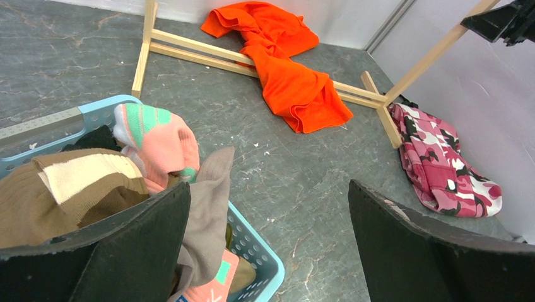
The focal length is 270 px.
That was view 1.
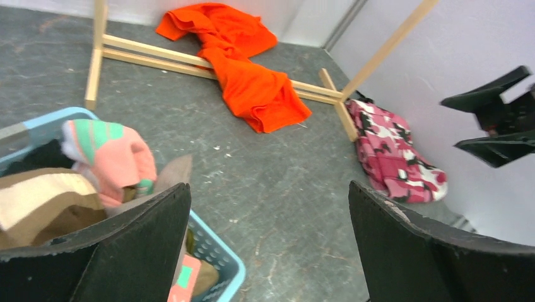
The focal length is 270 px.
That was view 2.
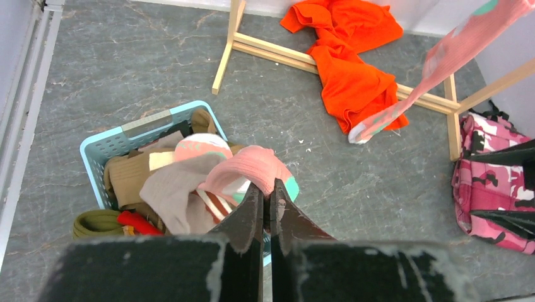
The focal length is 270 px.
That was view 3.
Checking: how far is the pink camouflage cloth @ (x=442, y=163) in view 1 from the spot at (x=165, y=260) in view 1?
About 70.2 cm, straight-line.
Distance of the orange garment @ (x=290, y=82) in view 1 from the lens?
It's roughly 58.0 cm from the lens.
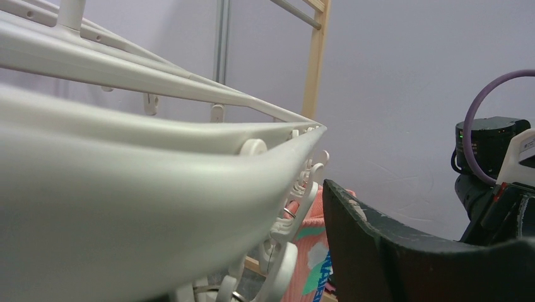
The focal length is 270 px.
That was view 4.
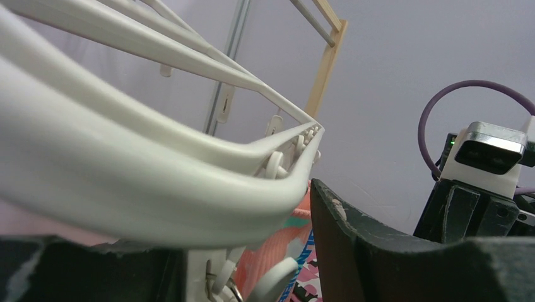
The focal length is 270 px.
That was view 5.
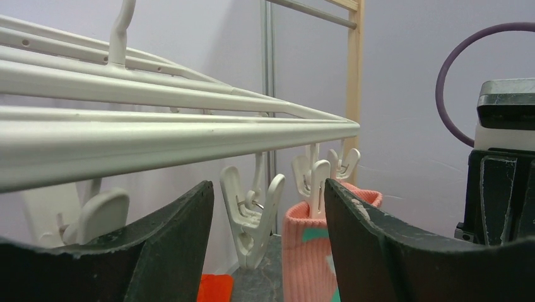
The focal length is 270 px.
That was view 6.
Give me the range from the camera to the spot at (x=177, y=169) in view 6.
55.2 cm, roughly.
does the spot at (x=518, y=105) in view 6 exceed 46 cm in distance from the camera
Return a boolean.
False
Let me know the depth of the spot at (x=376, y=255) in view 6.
Depth: 7.5 cm.
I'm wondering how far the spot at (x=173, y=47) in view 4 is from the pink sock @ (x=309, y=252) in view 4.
Just about 54.0 cm.
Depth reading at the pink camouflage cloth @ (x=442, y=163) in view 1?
It's about 64.9 cm away.
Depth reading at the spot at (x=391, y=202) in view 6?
I'd estimate 73.7 cm.
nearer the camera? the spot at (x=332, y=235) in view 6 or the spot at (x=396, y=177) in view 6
the spot at (x=332, y=235) in view 6
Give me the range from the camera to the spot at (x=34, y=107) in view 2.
39.4 cm.
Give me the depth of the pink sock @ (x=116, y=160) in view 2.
Depth: 24.4 cm.
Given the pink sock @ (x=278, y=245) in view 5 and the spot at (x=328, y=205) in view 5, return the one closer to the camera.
It's the spot at (x=328, y=205) in view 5.
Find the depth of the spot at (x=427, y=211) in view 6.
I'd estimate 70.0 cm.
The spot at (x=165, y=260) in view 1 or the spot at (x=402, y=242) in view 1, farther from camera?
The spot at (x=165, y=260) in view 1 is deeper.
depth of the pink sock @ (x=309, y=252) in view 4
Its depth is about 21.7 cm.
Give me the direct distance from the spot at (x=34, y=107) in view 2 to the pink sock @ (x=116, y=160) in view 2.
26.6 cm or so.
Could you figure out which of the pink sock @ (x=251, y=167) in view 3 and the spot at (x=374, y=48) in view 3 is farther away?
That's the spot at (x=374, y=48) in view 3.
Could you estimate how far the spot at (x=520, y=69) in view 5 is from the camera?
It's about 64.5 cm away.
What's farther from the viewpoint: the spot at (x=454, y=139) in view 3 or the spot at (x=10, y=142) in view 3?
The more distant is the spot at (x=454, y=139) in view 3.
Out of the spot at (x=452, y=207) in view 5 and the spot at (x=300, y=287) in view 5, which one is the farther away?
I'd go with the spot at (x=300, y=287) in view 5.
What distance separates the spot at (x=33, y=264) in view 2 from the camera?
That's 5.0 cm.
